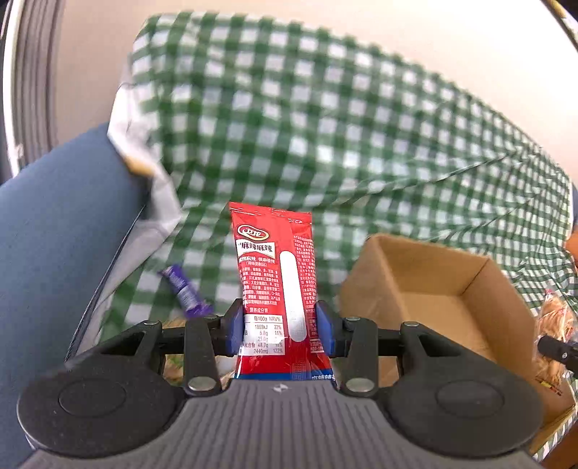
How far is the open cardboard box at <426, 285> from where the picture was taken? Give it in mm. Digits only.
417

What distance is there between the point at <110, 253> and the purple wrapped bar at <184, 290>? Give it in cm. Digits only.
12.1

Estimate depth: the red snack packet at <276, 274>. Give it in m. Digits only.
0.150

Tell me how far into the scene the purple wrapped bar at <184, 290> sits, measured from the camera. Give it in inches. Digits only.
12.8

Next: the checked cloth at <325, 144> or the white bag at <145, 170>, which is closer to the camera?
white bag

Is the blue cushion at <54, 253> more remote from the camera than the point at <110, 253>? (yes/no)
no

